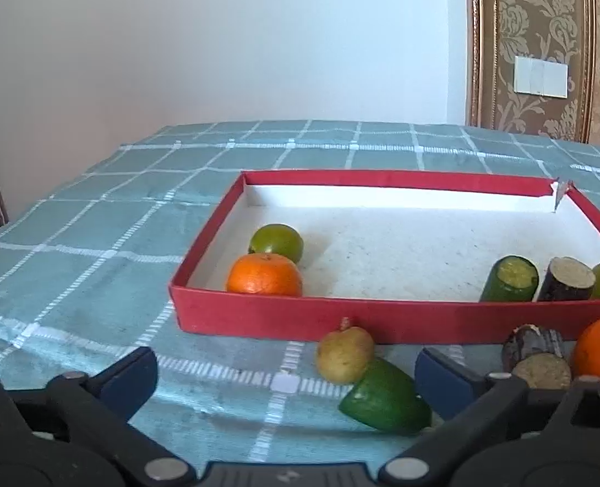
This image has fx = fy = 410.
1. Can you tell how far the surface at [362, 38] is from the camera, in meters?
About 0.847 meters
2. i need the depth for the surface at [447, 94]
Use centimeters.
About 92.1 centimeters
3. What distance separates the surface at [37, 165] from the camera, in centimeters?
About 89.6 centimeters
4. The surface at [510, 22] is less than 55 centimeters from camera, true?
No
